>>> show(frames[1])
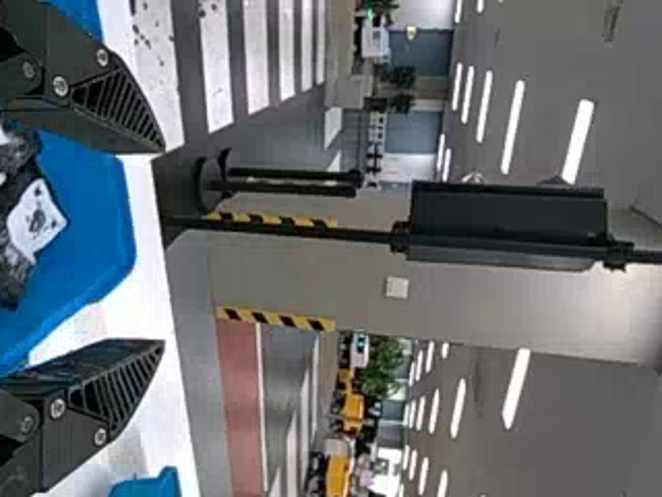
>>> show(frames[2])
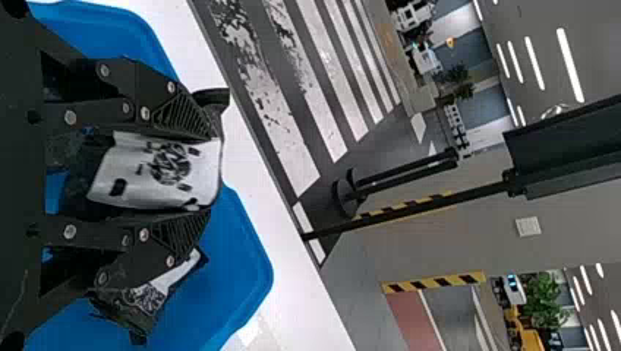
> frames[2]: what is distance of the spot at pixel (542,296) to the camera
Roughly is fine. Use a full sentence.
The depth at the spot at pixel (542,296) is 8.8 m.
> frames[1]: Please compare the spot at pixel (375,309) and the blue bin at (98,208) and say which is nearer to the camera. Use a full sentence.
Of the spot at pixel (375,309) and the blue bin at (98,208), the camera is closer to the blue bin at (98,208).
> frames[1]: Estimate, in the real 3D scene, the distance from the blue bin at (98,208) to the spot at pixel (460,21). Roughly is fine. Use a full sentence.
The estimated distance from the spot at pixel (460,21) to the blue bin at (98,208) is 11.2 m.
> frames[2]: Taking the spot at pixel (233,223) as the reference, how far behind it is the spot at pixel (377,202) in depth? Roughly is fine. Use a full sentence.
Relative to the camera, the spot at pixel (377,202) is deeper than the spot at pixel (233,223) by 2.4 m.
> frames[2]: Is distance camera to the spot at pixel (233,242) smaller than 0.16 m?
no
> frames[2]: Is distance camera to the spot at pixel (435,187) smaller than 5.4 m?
yes
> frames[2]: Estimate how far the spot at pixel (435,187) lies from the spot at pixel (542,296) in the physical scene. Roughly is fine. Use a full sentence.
Going straight from the spot at pixel (542,296) to the spot at pixel (435,187) covers 9.0 m.
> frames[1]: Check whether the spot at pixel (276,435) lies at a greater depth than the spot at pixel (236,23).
yes
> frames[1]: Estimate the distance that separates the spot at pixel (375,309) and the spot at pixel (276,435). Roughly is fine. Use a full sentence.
Between the spot at pixel (375,309) and the spot at pixel (276,435), the distance is 3.2 m.
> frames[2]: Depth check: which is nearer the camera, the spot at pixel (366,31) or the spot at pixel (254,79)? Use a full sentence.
Comparing the spot at pixel (366,31) with the spot at pixel (254,79), the nearer to the camera is the spot at pixel (254,79).
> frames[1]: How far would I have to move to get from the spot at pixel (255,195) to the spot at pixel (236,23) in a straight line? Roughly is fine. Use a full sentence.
As the crow flies, the spot at pixel (255,195) to the spot at pixel (236,23) is 1.1 m.
